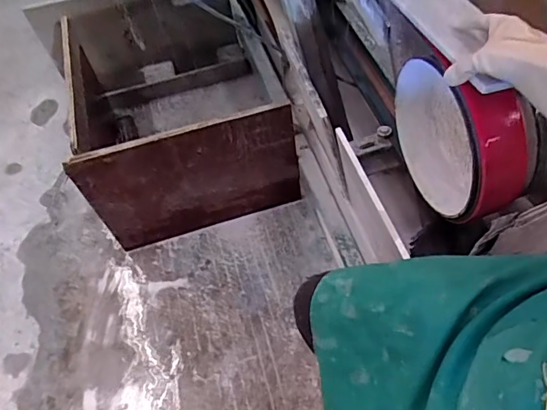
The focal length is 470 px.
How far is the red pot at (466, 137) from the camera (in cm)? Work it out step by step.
Opposite edges: (444, 58), (444, 217)
Physical size ≈ 25.8 cm
Apparent size = 217 − 58 = 159 px
Distance from the camera = focal length × physical size ÷ apparent size = 470 × 25.8 ÷ 159 = 76.3 cm
